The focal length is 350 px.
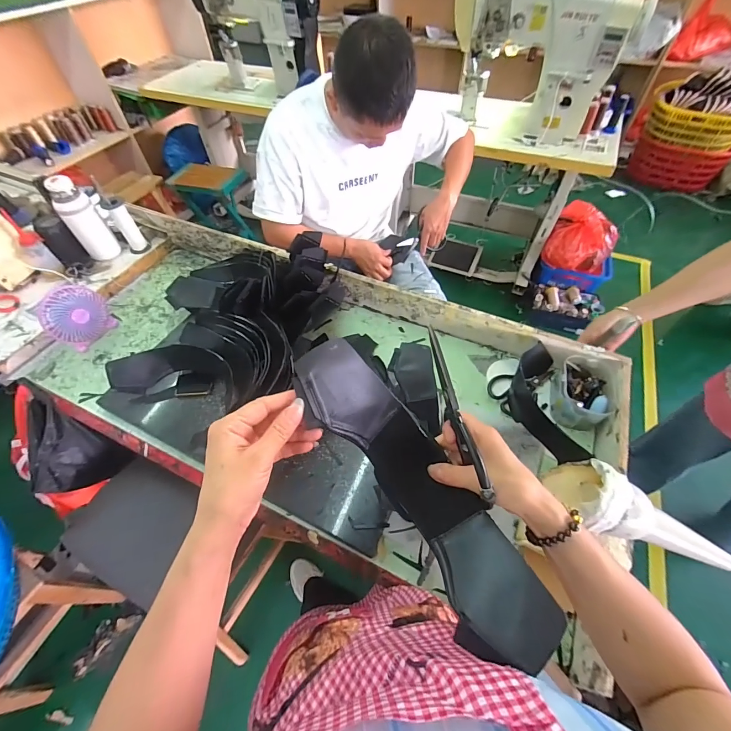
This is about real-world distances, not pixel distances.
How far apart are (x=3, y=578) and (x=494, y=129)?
1973mm

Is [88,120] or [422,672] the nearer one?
[422,672]

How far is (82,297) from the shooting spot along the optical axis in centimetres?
81.5

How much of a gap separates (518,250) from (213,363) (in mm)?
2032

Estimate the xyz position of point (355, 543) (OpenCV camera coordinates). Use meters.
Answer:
(-0.016, 0.289, 0.565)

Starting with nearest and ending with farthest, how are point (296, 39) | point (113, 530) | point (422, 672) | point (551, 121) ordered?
point (422, 672), point (113, 530), point (551, 121), point (296, 39)

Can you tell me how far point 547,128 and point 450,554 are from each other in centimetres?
159.6

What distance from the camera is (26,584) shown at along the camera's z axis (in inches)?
33.78

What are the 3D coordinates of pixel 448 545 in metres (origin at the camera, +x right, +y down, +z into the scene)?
(0.079, 0.172, 0.332)

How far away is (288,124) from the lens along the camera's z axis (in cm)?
89.0

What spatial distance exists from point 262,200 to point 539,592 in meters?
1.044

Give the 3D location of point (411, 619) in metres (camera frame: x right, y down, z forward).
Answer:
(0.055, 0.308, 0.422)

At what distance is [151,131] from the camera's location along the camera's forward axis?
217.6 centimetres

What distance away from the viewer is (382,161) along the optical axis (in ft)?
3.375

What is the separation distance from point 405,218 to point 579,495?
1970mm

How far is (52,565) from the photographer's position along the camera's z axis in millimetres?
1001

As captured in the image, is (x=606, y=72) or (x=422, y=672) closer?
(x=422, y=672)

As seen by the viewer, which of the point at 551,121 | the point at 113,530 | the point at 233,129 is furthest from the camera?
the point at 233,129

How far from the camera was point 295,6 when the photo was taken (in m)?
1.388

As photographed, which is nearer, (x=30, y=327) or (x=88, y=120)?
(x=30, y=327)

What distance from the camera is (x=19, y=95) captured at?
5.422 feet

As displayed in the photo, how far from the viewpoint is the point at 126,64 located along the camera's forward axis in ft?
6.553

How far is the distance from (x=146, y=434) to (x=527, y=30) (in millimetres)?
1686
